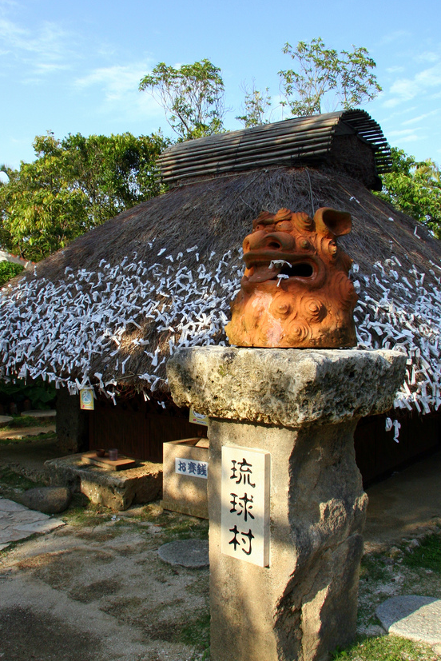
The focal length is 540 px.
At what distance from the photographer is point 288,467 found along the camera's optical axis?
2.76m

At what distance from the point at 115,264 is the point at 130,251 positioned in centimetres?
28

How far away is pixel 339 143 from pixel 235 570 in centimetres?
660

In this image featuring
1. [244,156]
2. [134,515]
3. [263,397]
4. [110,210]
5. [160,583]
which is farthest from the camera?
[110,210]

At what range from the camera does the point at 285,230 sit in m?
3.19

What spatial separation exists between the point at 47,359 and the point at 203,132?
12.6 metres

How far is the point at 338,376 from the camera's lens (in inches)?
102

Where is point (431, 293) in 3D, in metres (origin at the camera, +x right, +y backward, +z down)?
(2.31, -6.02, -0.41)

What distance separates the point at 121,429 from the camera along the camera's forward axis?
724cm

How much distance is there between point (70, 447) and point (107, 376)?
9.28 feet

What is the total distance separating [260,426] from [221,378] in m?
0.33

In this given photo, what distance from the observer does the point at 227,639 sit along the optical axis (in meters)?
3.05

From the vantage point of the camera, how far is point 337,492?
3071mm

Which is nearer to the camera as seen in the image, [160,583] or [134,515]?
[160,583]

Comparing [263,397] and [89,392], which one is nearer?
[263,397]

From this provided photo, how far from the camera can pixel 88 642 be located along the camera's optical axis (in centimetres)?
341

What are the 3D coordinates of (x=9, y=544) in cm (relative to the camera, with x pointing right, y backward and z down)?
(-192, -495, 194)

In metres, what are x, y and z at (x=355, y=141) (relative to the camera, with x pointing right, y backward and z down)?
(2.06, -8.28, -2.89)

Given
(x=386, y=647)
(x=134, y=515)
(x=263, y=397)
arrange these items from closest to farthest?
(x=263, y=397)
(x=386, y=647)
(x=134, y=515)

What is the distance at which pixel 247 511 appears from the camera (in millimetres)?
2876

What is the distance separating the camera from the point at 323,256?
3138 millimetres

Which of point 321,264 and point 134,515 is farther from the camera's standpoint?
point 134,515

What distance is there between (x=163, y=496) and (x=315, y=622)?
316 centimetres
